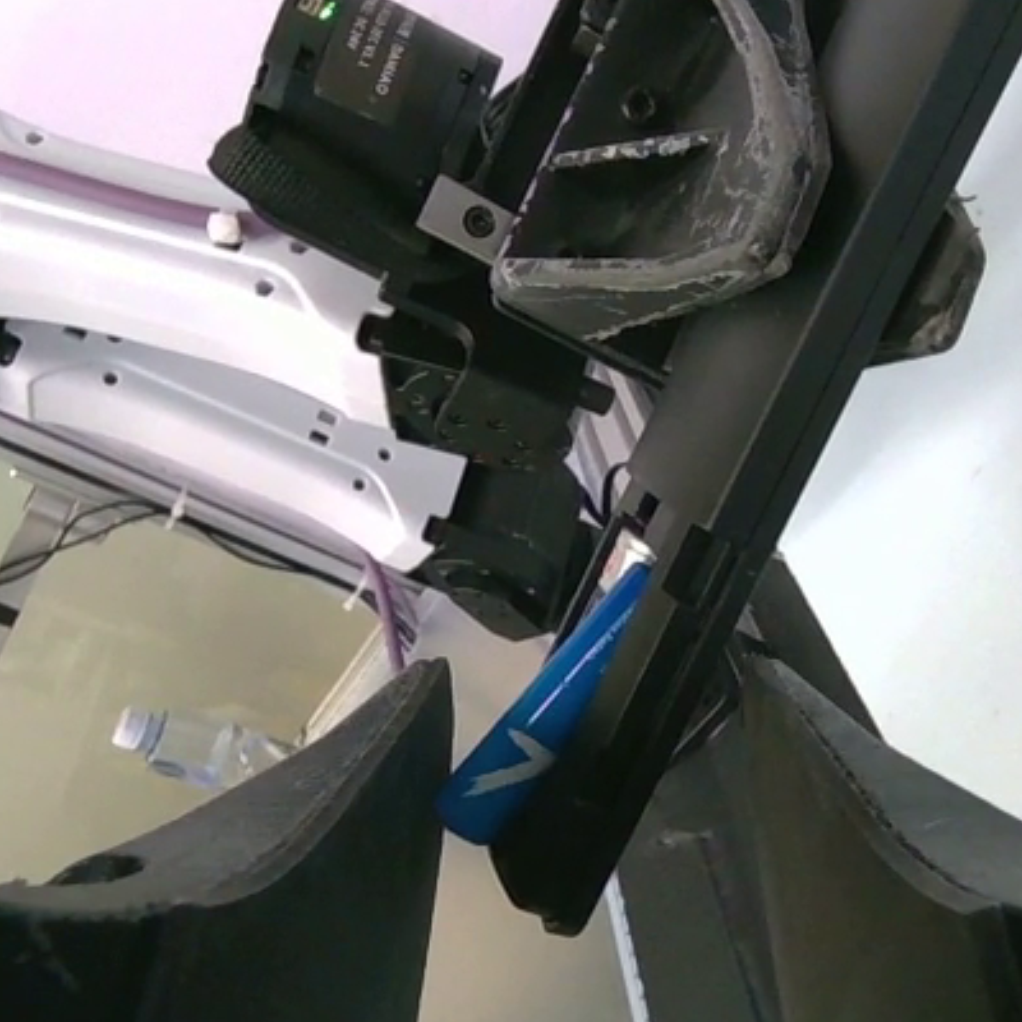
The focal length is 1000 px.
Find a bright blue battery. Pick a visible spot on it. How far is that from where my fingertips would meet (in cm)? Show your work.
Where the fingertips would meet: at (598, 673), depth ≈ 14.9 cm
Bright blue battery: at (489, 785), depth ≈ 12.8 cm
Forward = object depth - fingertip depth = 12.8 - 14.9 = -2.1 cm
Right of the fingertips ≈ -1.4 cm
Down from the fingertips ≈ 1.2 cm
Straight-line distance = √(forward² + right² + down²) = √((-2.1)² + (-1.4)² + 1.2²) = 2.8 cm
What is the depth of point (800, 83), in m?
0.119
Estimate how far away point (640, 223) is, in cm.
16.3
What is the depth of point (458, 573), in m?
0.459
